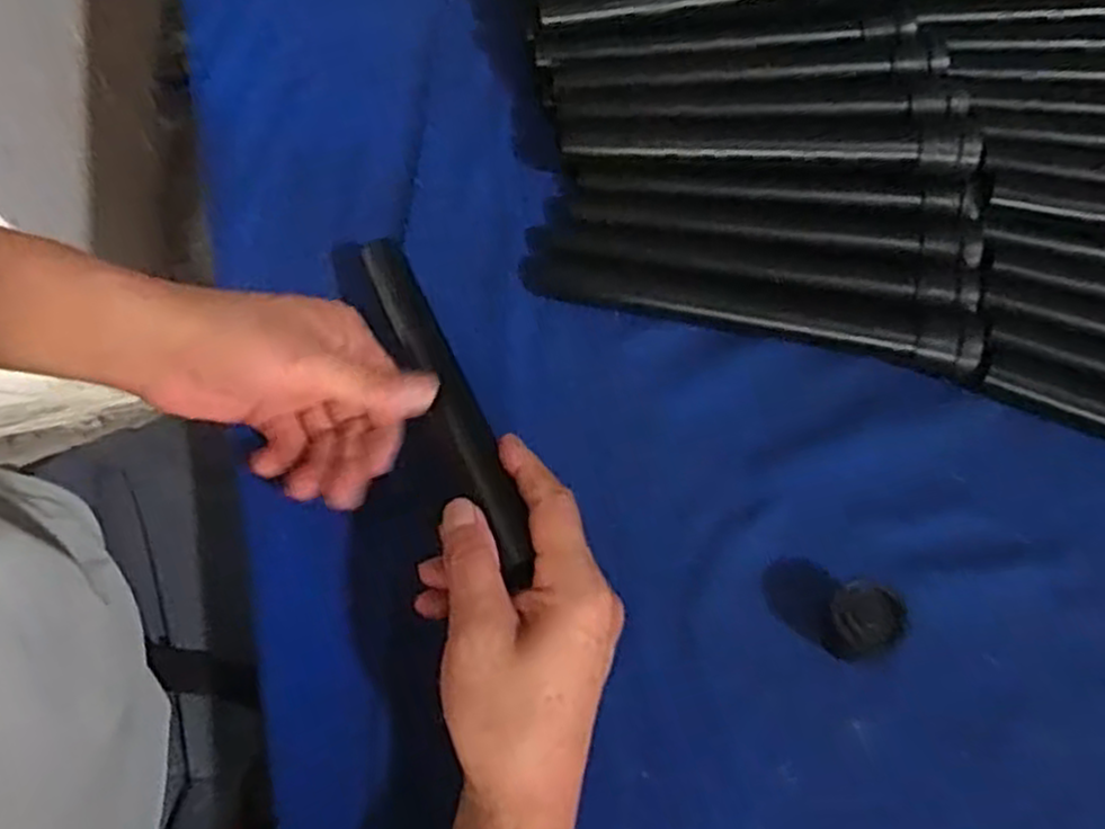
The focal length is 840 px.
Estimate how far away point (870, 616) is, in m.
0.385
